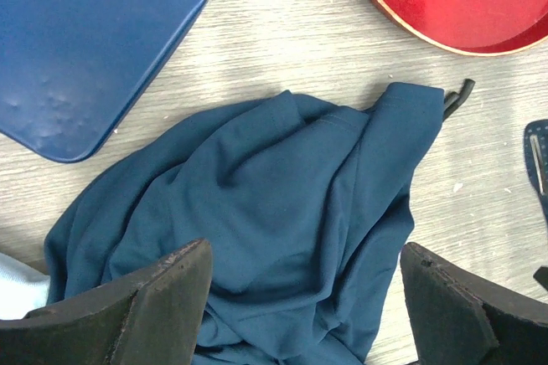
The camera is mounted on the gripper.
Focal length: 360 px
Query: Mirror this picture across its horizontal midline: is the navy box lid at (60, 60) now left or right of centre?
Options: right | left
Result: left
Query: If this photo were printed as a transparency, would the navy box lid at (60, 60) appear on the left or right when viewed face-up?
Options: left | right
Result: left
